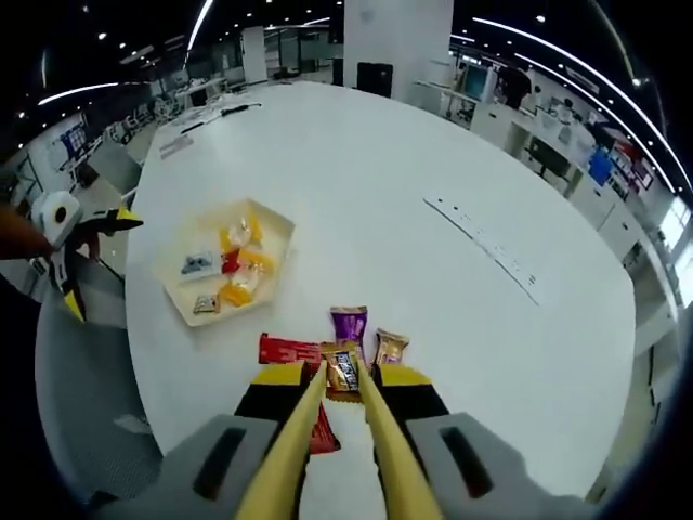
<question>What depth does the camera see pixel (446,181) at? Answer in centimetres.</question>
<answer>45.8 centimetres</answer>
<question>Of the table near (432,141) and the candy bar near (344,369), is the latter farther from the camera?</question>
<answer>no</answer>
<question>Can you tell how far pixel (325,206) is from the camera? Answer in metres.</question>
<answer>0.387 metres</answer>
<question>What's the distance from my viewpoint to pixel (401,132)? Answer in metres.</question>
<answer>0.625 metres</answer>
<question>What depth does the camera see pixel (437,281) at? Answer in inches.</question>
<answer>11.8 inches</answer>
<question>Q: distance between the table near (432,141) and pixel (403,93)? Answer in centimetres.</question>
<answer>226.9 centimetres</answer>
